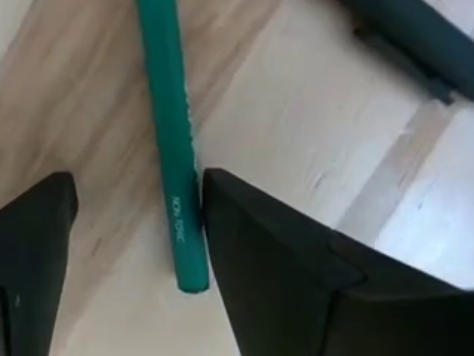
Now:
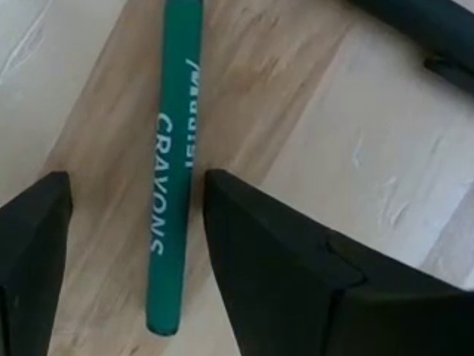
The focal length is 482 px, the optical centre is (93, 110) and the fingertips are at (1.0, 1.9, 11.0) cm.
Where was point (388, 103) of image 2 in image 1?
[317, 69]
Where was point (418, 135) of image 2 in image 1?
[342, 104]
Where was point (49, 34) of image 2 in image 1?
out of view
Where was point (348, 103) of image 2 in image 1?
[280, 67]
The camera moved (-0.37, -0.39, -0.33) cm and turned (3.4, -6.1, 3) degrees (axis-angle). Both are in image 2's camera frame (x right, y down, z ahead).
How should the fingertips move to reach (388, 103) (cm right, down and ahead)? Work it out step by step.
Match in image 1: (317, 69)
Lens distortion: small
Without the rotation = (317, 69) rotated by (-3.4, 6.1, -3) degrees = (380, 83)
Shift in y = 83 − 103 = -20 px
Pixels from centre = 83 − 110 = -27 px
Depth = (focal length × move down − pixels from centre × move ahead) ÷ shift = (482 × (-0.39) − (-27) × (-0.33)) ÷ (-20) = (-187.98 − 8.91) ÷ (-20) = -196.89 ÷ (-20) = 9.8 cm
Right of the camera = (x − centre x) × depth ÷ focal length = (388 − 93) × 9.8 ÷ 482 = 6.0 cm
Down from the camera = (y − centre y) × depth ÷ focal length = (103 − 110) × 9.8 ÷ 482 = -0.1 cm
From the fingertips = (right, down, depth) − fingertips = (6.0, -0.1, 9.8) − (1.0, 1.9, 11.0) = (5.0, -2.0, -1.2) cm
Between the fingers? no
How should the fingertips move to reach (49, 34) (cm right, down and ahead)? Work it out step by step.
Match in image 1: out of view, so can't triangulate
Depth ≈ 9.6 cm
Right of the camera = (x − centre x) × depth ÷ focal length = (49 − 93) × 9.6 ÷ 482 = -0.9 cm
Down from the camera = (y − centre y) × depth ÷ focal length = (34 − 110) × 9.6 ÷ 482 = -1.5 cm
From the fingertips = (right, down, depth) − fingertips = (-0.9, -1.5, 9.6) − (1.0, 1.9, 11.0) = (-1.9, -3.4, -1.4) cm
Between the fingers? no
